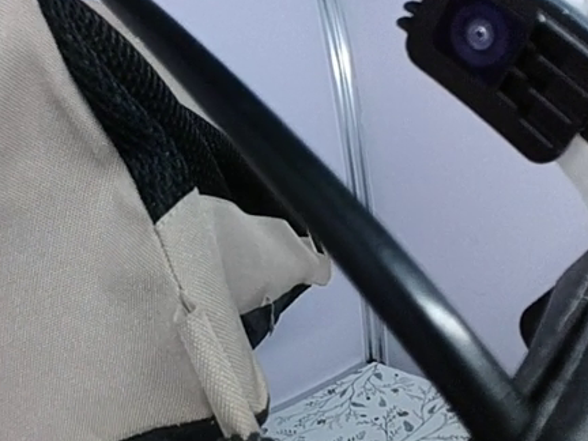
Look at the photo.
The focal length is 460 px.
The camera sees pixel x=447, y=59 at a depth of 0.107 meters.
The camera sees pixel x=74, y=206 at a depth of 0.112 meters.
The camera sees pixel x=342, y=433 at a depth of 0.635 meters.
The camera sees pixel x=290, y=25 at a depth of 0.761 meters.
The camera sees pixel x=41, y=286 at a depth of 0.112 meters.
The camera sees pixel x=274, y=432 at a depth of 0.661 meters.
